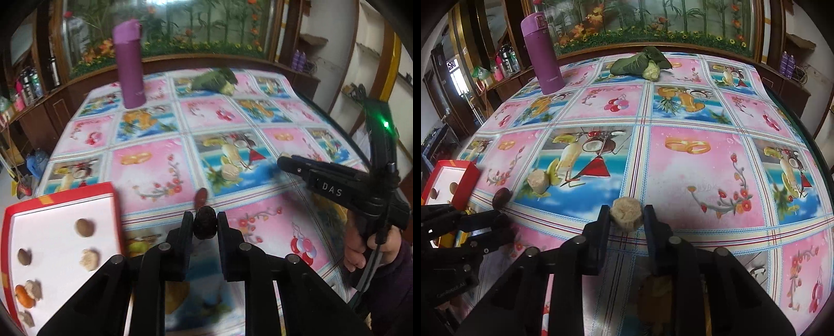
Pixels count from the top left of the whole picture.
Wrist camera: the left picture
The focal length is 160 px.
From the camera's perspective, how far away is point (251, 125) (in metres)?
0.315

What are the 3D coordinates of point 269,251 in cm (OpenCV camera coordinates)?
(7.6, 8.9, 16.1)

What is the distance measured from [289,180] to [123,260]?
24.4cm

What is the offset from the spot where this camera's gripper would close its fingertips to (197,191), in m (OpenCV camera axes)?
(-0.009, -0.015, 0.063)

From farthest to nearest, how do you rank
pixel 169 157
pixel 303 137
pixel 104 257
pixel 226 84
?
1. pixel 226 84
2. pixel 303 137
3. pixel 169 157
4. pixel 104 257

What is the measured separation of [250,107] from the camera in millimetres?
372

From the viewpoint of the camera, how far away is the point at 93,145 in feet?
0.839

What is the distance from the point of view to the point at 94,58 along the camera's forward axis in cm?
74.7

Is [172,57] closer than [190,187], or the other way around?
[190,187]

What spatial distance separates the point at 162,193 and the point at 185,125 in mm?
155

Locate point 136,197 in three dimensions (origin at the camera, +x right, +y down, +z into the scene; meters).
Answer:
(-0.091, 0.030, 0.196)

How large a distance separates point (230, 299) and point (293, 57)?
1714 mm

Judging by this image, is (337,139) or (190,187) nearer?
(190,187)

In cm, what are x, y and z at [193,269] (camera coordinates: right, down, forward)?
(-1.2, 9.9, 14.7)

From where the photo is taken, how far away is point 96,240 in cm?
14.6

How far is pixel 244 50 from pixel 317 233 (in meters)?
1.450

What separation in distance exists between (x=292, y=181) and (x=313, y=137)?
18.8 centimetres

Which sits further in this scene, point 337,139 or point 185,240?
point 337,139

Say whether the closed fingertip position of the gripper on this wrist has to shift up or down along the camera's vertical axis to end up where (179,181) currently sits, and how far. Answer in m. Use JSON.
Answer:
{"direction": "up", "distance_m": 0.026}

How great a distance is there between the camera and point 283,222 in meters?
0.185

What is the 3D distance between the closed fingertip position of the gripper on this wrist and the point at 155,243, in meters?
0.077

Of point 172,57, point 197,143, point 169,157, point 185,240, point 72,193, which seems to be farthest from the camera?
point 172,57

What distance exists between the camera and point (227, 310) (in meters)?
0.117

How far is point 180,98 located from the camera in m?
0.383

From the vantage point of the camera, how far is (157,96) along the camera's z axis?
0.391 meters

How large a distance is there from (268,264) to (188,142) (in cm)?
23.6

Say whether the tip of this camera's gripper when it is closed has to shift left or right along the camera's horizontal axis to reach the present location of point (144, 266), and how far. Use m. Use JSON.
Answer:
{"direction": "left", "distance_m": 0.026}
